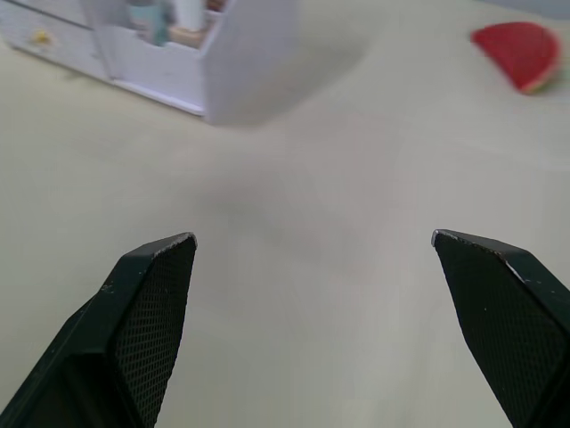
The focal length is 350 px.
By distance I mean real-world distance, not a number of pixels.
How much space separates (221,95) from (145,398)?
1.008 ft

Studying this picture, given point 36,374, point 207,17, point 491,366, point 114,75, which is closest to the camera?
point 36,374

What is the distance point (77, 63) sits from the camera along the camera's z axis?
0.37 m

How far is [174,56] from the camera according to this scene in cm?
30.8

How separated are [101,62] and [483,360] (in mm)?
400

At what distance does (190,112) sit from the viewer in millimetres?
355

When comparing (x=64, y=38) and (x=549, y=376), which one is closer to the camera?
(x=549, y=376)

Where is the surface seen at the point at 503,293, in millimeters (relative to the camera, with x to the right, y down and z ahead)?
(44, 17, 71)

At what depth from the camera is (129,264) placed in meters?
0.07

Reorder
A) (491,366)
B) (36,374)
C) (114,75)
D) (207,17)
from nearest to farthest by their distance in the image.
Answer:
(36,374) < (491,366) < (207,17) < (114,75)

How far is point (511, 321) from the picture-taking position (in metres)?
0.07

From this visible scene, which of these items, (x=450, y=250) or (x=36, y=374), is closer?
(x=36, y=374)

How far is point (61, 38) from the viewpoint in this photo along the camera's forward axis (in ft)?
1.15

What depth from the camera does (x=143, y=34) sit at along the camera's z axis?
31.9cm

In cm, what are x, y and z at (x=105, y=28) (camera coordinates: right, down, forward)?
(-16.6, -16.8, 32.3)

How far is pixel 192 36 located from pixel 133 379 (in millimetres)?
298

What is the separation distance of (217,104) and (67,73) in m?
0.19

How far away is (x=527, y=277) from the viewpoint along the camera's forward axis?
67mm

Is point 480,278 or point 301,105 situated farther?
point 301,105

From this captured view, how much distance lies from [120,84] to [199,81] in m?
0.11

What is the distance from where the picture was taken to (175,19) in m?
0.31

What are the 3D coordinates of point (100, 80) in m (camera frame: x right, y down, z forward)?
(-0.201, -0.141, 0.381)
